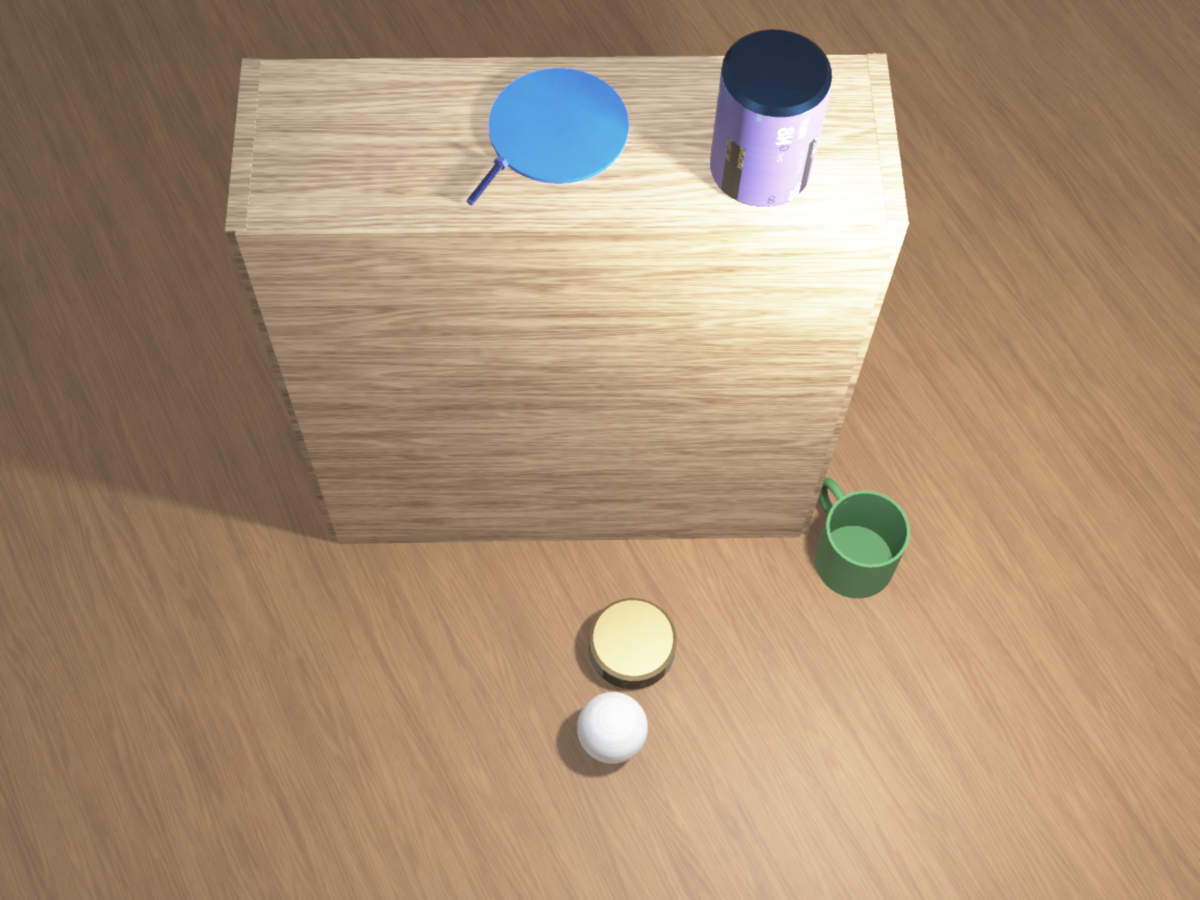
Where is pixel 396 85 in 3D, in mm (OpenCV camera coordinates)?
(-152, -271, 1183)

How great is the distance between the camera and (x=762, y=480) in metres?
1.505

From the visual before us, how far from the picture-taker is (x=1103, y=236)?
1.800m

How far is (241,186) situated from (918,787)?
2.775ft

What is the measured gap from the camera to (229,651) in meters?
1.565

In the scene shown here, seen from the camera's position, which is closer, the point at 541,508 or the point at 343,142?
the point at 343,142

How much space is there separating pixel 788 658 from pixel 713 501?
6.90 inches

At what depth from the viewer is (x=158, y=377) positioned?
5.580 feet

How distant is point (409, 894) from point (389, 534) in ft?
1.160

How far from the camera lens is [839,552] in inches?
60.28

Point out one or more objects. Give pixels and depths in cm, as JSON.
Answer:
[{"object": "mug", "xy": [861, 539], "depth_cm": 162.4}]

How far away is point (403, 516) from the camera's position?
1.560m

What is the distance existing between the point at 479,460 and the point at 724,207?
41.5 cm

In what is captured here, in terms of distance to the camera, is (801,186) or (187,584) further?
(187,584)

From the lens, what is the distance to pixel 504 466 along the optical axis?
4.806ft

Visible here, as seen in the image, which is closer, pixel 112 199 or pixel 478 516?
pixel 478 516

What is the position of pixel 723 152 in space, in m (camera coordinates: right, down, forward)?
(0.086, -0.207, 1.105)

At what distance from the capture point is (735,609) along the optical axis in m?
1.592
